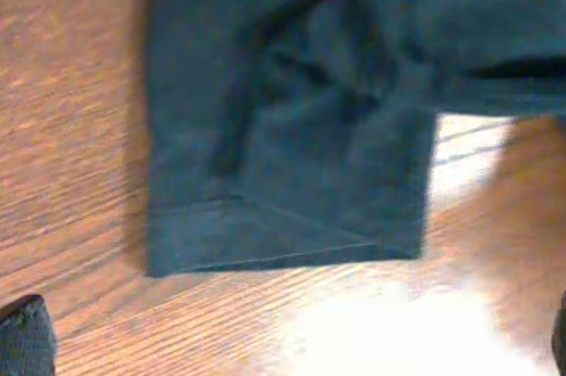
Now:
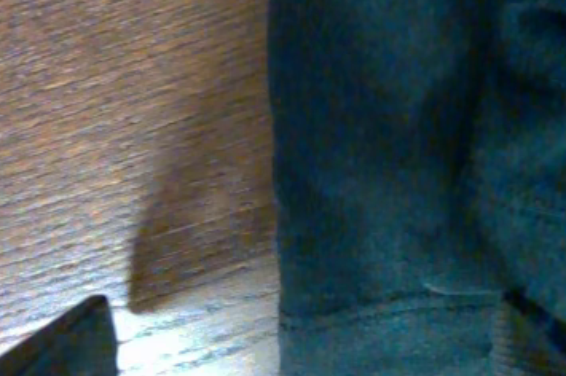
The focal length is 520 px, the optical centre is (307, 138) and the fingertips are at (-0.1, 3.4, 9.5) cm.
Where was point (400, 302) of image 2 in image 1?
[216, 201]
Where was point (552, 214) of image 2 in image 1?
[284, 149]
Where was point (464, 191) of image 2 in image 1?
[248, 141]
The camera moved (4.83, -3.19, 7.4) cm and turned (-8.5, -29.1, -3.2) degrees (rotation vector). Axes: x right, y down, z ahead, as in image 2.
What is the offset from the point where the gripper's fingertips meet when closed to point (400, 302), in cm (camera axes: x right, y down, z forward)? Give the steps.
Match in image 1: (216, 201)
Lens distortion: small
Without the rotation = (216, 201) rotated by (8.5, 29.1, 3.2) degrees = (487, 125)
Shift in y = 125 - 302 = -177 px
Pixels from centre = 125 - 138 = -13 px
Depth = (focal length × move down - pixels from centre × move ahead) / shift = (520 × (-3.19) - (-13) × 7.4) / (-177) = (-1658.8 - (-96.2)) / (-177) = -1562.6 / (-177) = 8.8 cm
Right of the camera = (x - centre x) × depth / focal length = (400 - 307) × 8.8 / 520 = 1.6 cm
Down from the camera = (y - centre y) × depth / focal length = (302 - 138) × 8.8 / 520 = 2.8 cm
Offset = (right, down, depth) - fingertips = (1.6, 2.8, 8.8) - (-0.1, 3.4, 9.5) = (1.7, -0.6, -0.7) cm
Would the fingertips close on that exact spot? yes
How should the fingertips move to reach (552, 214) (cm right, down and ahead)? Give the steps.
Match in image 1: (284, 149)
Lens distortion: small
Without the rotation = (284, 149) rotated by (8.5, 29.1, 3.2) degrees = (570, 73)
Shift in y = 73 - 214 = -141 px
Pixels from centre = 73 - 138 = -65 px
Depth = (focal length × move down - pixels from centre × move ahead) / shift = (520 × (-3.19) - (-65) × 7.4) / (-141) = (-1658.8 - (-481)) / (-141) = -1177.8 / (-141) = 8.4 cm
Right of the camera = (x - centre x) × depth / focal length = (552 - 307) × 8.4 / 520 = 4.0 cm
Down from the camera = (y - centre y) × depth / focal length = (214 - 138) × 8.4 / 520 = 1.2 cm
Offset = (right, down, depth) - fingertips = (4.0, 1.2, 8.4) - (-0.1, 3.4, 9.5) = (4.1, -2.2, -1.1) cm
Would the fingertips close on that exact spot? no
